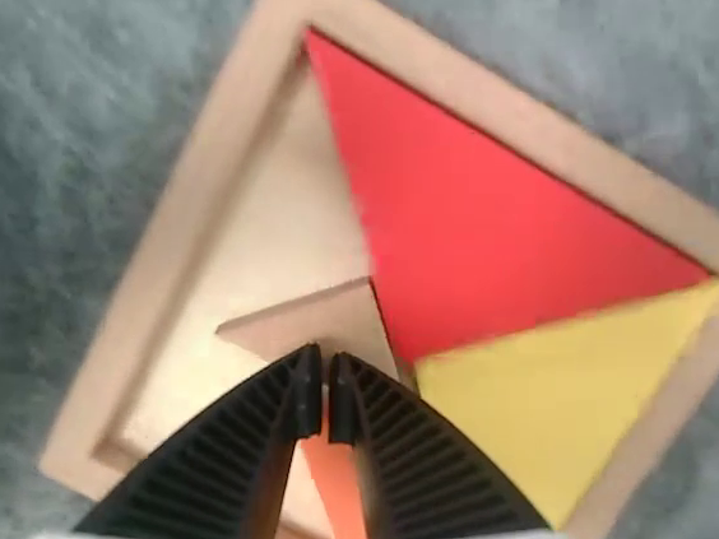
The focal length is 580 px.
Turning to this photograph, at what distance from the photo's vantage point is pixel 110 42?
0.371 ft

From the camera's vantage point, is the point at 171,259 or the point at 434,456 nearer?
the point at 434,456

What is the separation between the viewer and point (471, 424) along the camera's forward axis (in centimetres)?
12.8

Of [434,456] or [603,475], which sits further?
[603,475]

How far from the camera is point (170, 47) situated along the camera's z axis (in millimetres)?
114

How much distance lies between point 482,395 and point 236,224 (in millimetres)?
64

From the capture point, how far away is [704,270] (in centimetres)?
12.1

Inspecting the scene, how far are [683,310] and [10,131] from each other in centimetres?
14.3

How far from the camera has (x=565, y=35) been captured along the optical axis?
116 millimetres

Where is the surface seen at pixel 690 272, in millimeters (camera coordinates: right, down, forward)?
(67, 1, 120)

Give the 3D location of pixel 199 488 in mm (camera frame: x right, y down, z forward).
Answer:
(-24, 32, 86)

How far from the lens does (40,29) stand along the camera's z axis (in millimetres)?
112

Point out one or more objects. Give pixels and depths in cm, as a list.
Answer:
- large red triangle [479,224]: 11.9 cm
- yellow triangle [556,404]: 12.6 cm
- plain wood triangle [328,325]: 12.4 cm
- square wooden tray [195,219]: 11.9 cm

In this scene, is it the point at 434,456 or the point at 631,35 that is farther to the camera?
the point at 631,35

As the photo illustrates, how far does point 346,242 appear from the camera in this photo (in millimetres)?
122

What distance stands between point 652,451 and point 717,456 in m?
0.020

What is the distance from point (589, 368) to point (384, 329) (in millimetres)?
44

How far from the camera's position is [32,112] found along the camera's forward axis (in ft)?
0.379
